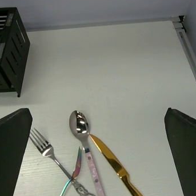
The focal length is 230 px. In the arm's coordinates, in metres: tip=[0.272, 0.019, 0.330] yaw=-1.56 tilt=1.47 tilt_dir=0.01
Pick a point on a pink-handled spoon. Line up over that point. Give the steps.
Pink-handled spoon: pixel (87, 157)
Going straight down, the gripper lands at: (104, 194)
Gap right in the image ≈ -0.033 m
Gap up in the image ≈ 0.070 m
Image right, in the arm's axes = (cos(yaw), sin(yaw)) = (cos(-1.56), sin(-1.56)) = (0.011, -1.000)
Image up, in the arm's axes = (-sin(yaw), cos(yaw)) = (1.000, 0.011)
Move = gap right × image right + gap up × image up = -0.033 × (0.011, -1.000) + 0.070 × (1.000, 0.011) = (0.070, 0.034) m
Goal = tip + move = (0.272, 0.019) + (0.070, 0.034) = (0.342, 0.053) m
Length of the move = √(0.070² + 0.034²) = 0.078 m
Already lined up (within 0.02 m)? 0.078 ≥ 0.02, so no
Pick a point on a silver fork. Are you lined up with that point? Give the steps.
Silver fork: pixel (50, 154)
Going straight down, the gripper lands at: (104, 194)
Gap right in the image ≈ -0.111 m
Gap up in the image ≈ 0.078 m
Image right, in the arm's axes = (cos(yaw), sin(yaw)) = (cos(-1.56), sin(-1.56)) = (0.011, -1.000)
Image up, in the arm's axes = (-sin(yaw), cos(yaw)) = (1.000, 0.011)
Move = gap right × image right + gap up × image up = -0.111 × (0.011, -1.000) + 0.078 × (1.000, 0.011) = (0.077, 0.112) m
Goal = tip + move = (0.272, 0.019) + (0.077, 0.112) = (0.349, 0.131) m
Length of the move = √(0.077² + 0.112²) = 0.136 m
Lined up (within 0.02 m)? 0.136 ≥ 0.02, so no
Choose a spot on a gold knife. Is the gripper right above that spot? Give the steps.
Gold knife: pixel (124, 180)
Going straight down, the gripper lands at: (104, 194)
Gap right in the image ≈ 0.040 m
Gap up in the image ≈ 0.027 m
Image right, in the arm's axes = (cos(yaw), sin(yaw)) = (cos(-1.56), sin(-1.56)) = (0.011, -1.000)
Image up, in the arm's axes = (-sin(yaw), cos(yaw)) = (1.000, 0.011)
Move = gap right × image right + gap up × image up = 0.040 × (0.011, -1.000) + 0.027 × (1.000, 0.011) = (0.027, -0.040) m
Goal = tip + move = (0.272, 0.019) + (0.027, -0.040) = (0.299, -0.021) m
Length of the move = √(0.027² + (-0.040)²) = 0.048 m
Lined up (within 0.02 m)? 0.048 ≥ 0.02, so no
